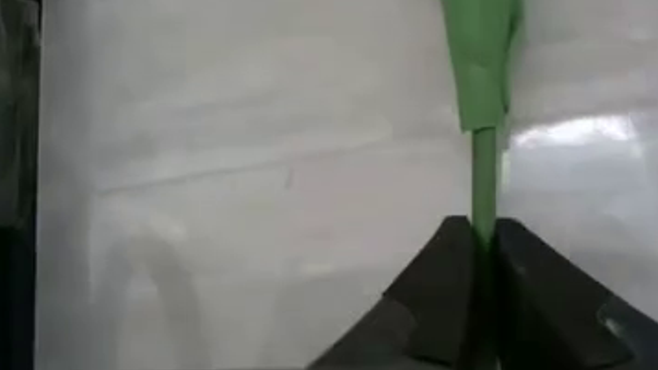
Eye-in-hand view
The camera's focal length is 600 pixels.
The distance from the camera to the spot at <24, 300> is 13.2 centimeters.
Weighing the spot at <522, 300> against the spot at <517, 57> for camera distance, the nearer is the spot at <522, 300>.
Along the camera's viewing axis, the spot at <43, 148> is 13.5 centimeters out.
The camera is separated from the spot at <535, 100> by 10.4 centimeters.
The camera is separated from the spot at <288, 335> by 11.6 centimeters.
